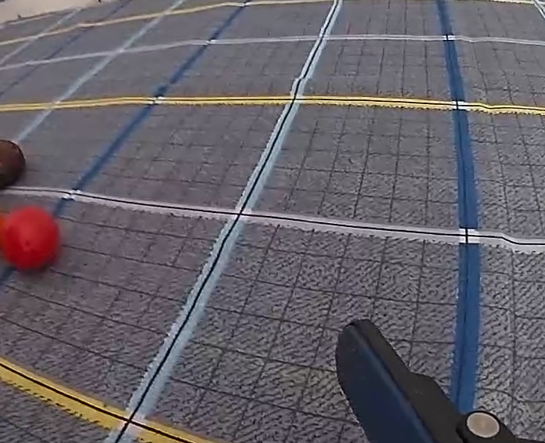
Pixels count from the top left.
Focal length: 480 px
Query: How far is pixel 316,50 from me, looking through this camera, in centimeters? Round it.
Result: 36
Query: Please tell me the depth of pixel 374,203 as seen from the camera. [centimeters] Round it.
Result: 22
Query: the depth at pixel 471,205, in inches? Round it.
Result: 8
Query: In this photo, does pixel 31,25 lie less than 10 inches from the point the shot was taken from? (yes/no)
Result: No.
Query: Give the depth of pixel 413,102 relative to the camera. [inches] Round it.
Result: 11
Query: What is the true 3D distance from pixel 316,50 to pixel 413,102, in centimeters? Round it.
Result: 11
